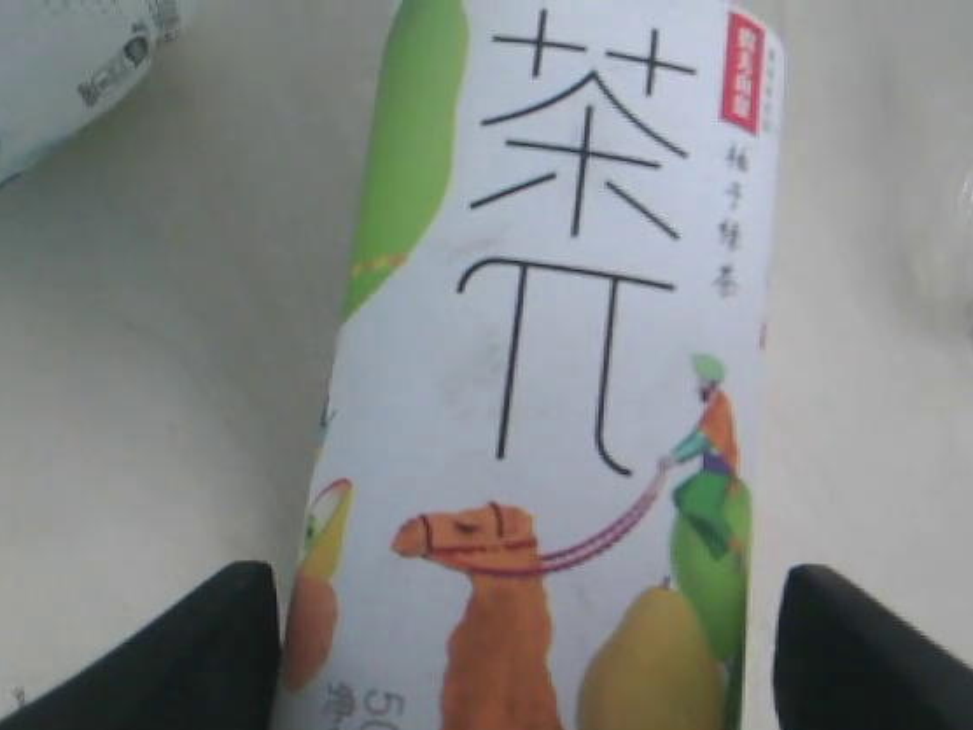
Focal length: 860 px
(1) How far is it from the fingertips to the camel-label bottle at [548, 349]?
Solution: About 4.1 cm
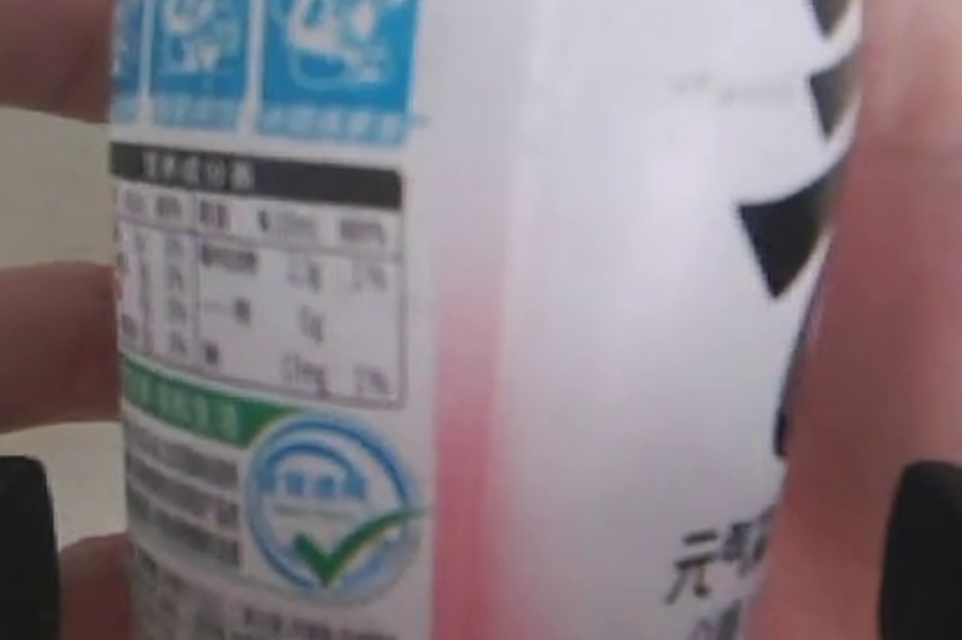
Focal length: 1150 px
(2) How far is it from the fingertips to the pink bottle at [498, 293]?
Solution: About 5.4 cm
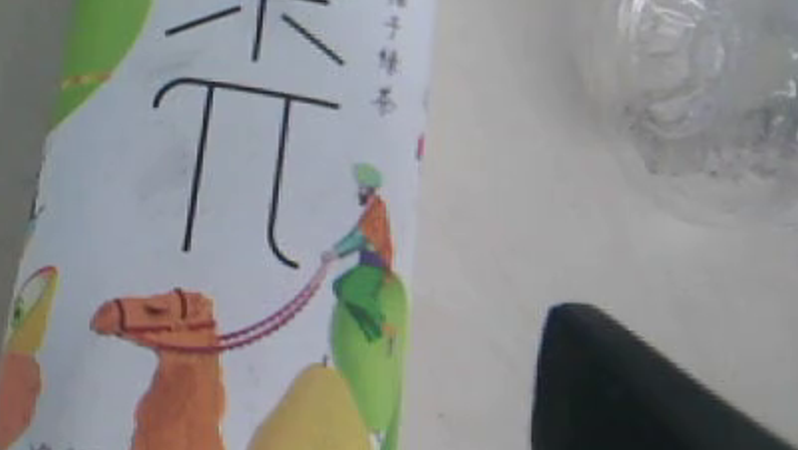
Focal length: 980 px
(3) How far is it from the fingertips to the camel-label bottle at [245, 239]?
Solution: About 2.2 cm
